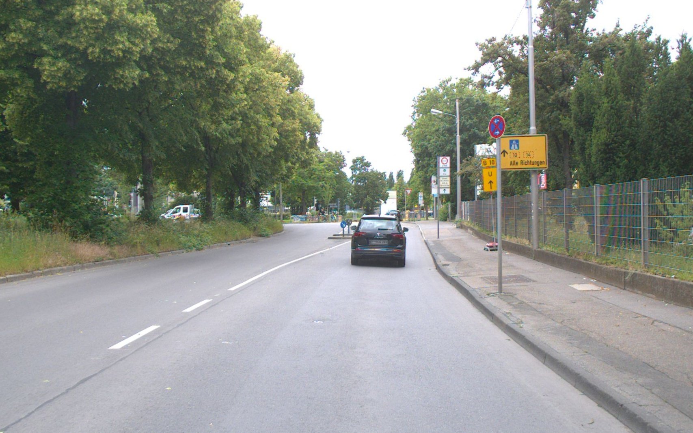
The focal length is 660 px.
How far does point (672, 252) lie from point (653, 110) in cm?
336

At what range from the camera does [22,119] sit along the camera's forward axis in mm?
22452

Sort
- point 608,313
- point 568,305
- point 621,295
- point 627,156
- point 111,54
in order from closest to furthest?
point 608,313 < point 568,305 < point 621,295 < point 627,156 < point 111,54

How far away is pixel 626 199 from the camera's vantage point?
47.3 feet

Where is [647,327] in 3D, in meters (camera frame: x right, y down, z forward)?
(3.70, 1.30, 7.99)

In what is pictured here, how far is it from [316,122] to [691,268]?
1451 inches

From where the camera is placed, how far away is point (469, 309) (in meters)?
11.4

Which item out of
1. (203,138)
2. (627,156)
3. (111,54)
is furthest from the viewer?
(203,138)

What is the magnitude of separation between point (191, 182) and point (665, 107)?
35848 mm

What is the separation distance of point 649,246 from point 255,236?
33.0 metres

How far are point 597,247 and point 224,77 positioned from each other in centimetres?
1304

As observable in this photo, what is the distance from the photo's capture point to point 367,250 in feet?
67.3

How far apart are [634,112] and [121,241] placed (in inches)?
644

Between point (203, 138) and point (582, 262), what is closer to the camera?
point (582, 262)

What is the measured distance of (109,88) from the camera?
22094 millimetres

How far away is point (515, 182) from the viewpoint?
32.2 meters

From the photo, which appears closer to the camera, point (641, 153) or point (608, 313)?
point (608, 313)

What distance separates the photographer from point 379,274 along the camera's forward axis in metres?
18.3

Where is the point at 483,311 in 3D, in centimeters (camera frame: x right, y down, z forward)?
(235, 155, 1122)

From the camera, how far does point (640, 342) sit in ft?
23.9

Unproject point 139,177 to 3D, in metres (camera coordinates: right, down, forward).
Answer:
(-11.09, -1.97, 35.39)

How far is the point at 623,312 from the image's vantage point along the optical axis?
956cm
